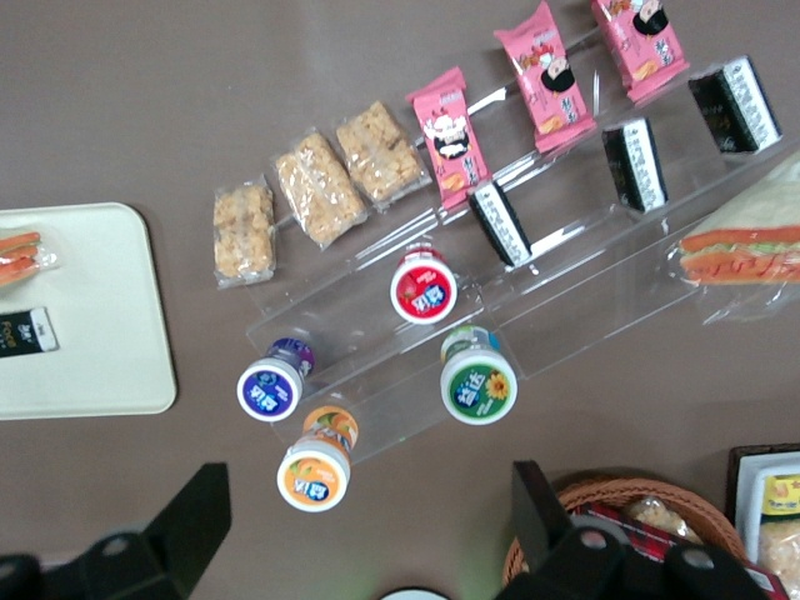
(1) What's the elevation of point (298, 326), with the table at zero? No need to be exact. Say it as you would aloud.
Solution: Zero centimetres
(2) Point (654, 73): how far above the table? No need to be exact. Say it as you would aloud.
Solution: Five centimetres
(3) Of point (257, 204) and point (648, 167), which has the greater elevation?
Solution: Point (648, 167)
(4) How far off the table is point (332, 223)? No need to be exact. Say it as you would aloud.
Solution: Five centimetres
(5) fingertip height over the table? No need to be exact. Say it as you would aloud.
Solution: Forty-two centimetres
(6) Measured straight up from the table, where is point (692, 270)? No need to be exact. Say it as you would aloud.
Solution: Sixteen centimetres
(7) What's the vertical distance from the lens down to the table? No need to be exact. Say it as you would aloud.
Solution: Fifty-five centimetres
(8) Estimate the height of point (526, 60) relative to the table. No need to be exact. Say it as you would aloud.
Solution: Six centimetres
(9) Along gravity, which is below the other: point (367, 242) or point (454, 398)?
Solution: Point (367, 242)
